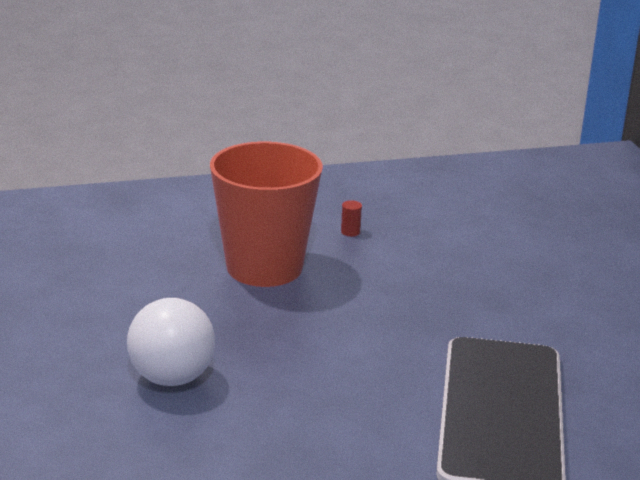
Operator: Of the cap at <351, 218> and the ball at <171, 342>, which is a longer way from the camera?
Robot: The cap.
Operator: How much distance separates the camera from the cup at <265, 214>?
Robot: 90.4 cm.
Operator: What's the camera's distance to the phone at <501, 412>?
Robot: 80.1 cm.
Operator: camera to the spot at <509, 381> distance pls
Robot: 83.2 cm.
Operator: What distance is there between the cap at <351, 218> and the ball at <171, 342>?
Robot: 25.8 cm.
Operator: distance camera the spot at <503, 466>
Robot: 75.4 cm.
